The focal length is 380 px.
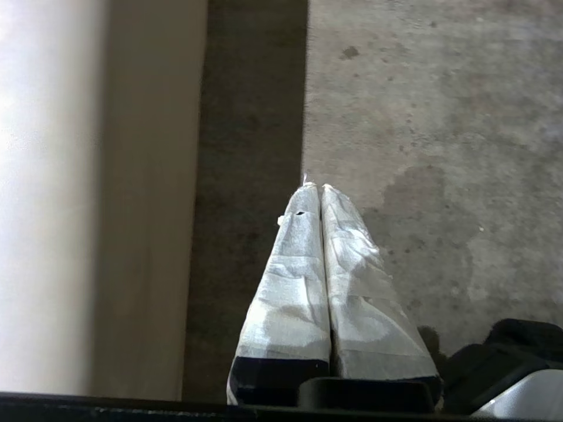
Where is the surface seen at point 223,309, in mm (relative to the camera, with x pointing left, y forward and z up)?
(90, 591, -153)

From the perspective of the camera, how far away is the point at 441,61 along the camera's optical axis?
607mm

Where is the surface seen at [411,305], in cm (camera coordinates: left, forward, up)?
(-20.0, 58.6, -14.6)

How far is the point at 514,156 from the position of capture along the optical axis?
597 mm

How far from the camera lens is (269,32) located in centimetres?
61.4

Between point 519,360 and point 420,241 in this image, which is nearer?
point 519,360

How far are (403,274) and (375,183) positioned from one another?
149mm

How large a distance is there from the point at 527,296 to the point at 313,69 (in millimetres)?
487

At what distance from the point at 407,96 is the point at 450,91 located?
6.9 centimetres

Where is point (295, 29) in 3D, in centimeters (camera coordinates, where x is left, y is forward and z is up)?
(-2.3, 61.4, 29.0)

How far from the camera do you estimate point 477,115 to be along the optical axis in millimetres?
601

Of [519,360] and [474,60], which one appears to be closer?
[519,360]

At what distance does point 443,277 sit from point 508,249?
0.362ft

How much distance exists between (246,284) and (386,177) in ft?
0.902

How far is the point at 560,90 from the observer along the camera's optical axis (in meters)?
0.602

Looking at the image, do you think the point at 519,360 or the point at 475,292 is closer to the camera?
the point at 519,360

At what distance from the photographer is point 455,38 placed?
0.609m

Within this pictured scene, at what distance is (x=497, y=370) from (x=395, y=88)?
16.80 inches

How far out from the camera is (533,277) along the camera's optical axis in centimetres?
58.6

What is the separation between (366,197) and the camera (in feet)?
1.959

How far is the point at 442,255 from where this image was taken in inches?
23.25
